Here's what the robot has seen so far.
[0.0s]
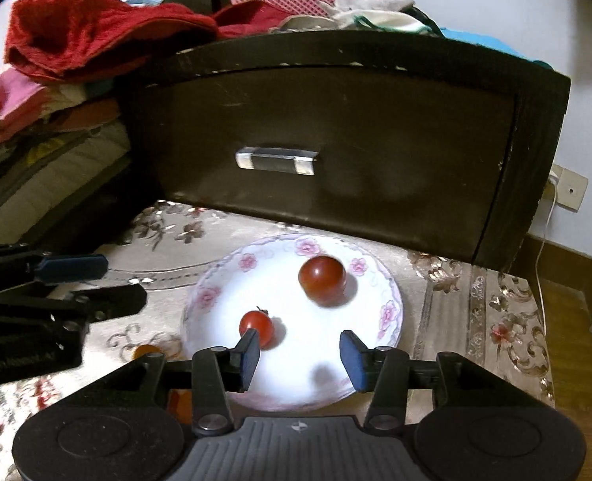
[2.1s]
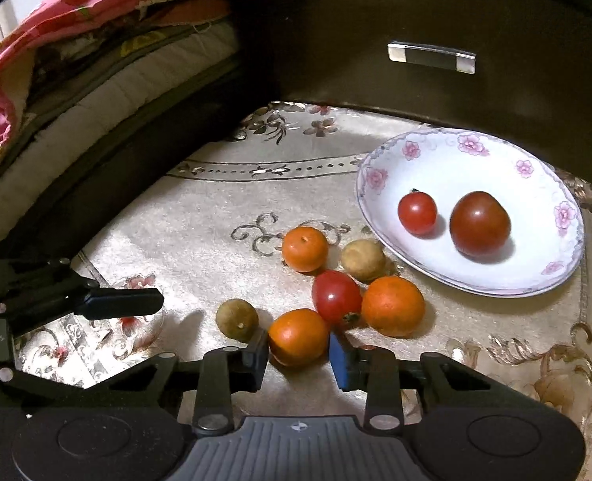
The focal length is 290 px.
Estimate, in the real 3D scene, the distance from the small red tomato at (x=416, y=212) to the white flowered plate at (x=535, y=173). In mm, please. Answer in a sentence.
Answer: A straight line from the small red tomato at (x=416, y=212) to the white flowered plate at (x=535, y=173) would be 132mm long.
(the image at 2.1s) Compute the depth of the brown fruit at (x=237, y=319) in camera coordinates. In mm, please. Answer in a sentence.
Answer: The brown fruit at (x=237, y=319) appears at a camera distance of 161mm.
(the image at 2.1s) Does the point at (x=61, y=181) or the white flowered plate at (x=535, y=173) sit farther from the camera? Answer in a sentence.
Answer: Comparing how far the point at (x=61, y=181) and the white flowered plate at (x=535, y=173) are from the camera, the farther is the point at (x=61, y=181).
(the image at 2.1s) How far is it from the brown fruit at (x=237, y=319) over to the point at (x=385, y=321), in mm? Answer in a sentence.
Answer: Between the brown fruit at (x=237, y=319) and the point at (x=385, y=321), the distance is 82mm.
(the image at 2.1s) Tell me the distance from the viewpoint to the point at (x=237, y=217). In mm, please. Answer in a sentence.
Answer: From where the picture was taken, the point at (x=237, y=217) is about 251mm away.
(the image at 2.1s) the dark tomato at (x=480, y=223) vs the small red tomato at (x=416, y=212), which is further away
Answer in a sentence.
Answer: Of the dark tomato at (x=480, y=223) and the small red tomato at (x=416, y=212), the camera is farther from the small red tomato.
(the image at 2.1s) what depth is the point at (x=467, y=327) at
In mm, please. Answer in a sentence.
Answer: Relative to the camera, the point at (x=467, y=327) sits at a depth of 146mm.
